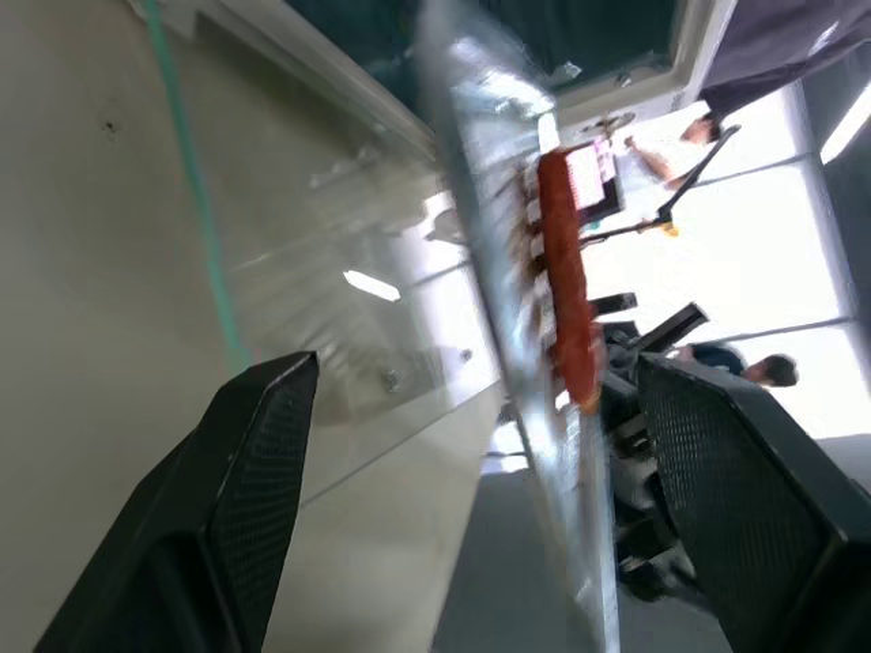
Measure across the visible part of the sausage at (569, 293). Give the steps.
Real span ≈ 9.2 cm
Endpoints: (554, 151), (583, 412)
Span in pixels = √((583 - 554)² + (412 - 151)²) = 263 px
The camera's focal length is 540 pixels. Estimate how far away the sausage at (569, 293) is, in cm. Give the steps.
Distance from the camera = focal length · real span / span in pixels = 540 · 9.2 / 263 = 18.9 cm
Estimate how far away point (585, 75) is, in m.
0.336
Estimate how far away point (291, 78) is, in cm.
23.3
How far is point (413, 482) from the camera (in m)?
0.274
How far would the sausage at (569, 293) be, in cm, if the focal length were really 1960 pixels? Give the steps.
Distance from the camera = focal length · real span / span in pixels = 1960 · 9.2 / 263 = 68.6 cm
